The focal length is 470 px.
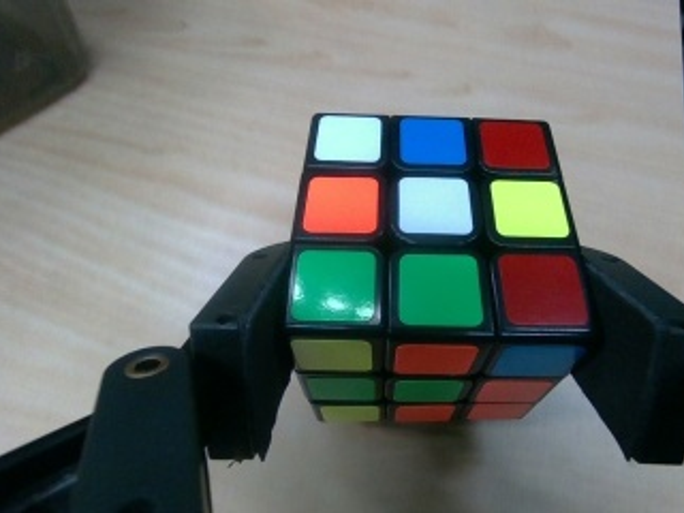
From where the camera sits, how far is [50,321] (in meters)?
0.169

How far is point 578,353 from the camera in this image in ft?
0.253

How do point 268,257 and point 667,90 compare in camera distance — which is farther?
point 667,90

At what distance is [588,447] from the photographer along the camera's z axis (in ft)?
0.439

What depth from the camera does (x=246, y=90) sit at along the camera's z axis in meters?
0.238

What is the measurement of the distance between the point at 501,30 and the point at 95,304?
25.2 cm

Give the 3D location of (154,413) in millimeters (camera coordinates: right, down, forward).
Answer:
(-22, 19, 58)

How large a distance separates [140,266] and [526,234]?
0.146 m

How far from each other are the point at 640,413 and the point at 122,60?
0.280m

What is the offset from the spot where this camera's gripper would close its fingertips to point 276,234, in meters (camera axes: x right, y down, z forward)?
(-0.044, -0.015, 0.075)

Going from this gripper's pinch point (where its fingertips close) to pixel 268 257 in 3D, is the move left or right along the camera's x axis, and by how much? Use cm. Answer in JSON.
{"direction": "left", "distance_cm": 3.2}

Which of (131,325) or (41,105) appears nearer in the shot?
(131,325)

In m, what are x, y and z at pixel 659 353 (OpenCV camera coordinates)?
(0.046, 0.014, 0.063)

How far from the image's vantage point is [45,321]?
0.169m

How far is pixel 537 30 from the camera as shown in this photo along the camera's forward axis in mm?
263

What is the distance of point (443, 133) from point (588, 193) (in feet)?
0.410

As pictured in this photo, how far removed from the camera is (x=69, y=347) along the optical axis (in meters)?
0.163

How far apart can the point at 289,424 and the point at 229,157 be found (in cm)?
12.2

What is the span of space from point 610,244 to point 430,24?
171 mm

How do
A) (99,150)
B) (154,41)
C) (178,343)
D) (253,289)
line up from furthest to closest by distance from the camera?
1. (154,41)
2. (99,150)
3. (178,343)
4. (253,289)

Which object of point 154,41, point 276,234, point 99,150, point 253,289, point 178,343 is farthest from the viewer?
point 154,41

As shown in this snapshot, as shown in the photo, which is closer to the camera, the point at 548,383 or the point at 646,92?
the point at 548,383

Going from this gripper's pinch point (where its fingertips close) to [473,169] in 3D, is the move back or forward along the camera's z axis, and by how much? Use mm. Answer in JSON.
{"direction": "back", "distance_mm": 19}

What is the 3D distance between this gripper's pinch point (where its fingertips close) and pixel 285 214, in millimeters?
93

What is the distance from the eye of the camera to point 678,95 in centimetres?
22.5

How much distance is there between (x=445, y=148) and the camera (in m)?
0.096

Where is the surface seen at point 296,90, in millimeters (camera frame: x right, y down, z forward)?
(-23, -84, 237)
